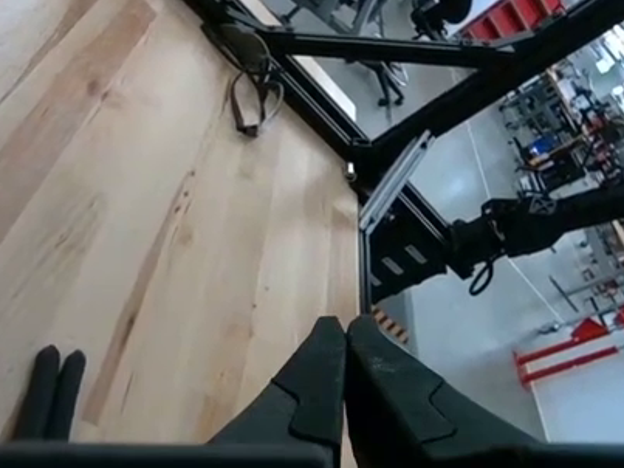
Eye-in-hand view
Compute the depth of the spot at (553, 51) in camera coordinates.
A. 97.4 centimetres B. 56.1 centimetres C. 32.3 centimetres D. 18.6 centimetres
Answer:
B.
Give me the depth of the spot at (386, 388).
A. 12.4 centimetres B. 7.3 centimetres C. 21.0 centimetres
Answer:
B.
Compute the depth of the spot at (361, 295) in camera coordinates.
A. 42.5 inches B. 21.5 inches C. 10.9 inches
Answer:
B.
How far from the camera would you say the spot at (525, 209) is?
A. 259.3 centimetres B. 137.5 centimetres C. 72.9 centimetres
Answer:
C.
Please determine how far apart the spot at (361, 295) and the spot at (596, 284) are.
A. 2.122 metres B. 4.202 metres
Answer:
B.
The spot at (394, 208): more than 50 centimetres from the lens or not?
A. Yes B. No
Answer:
A.
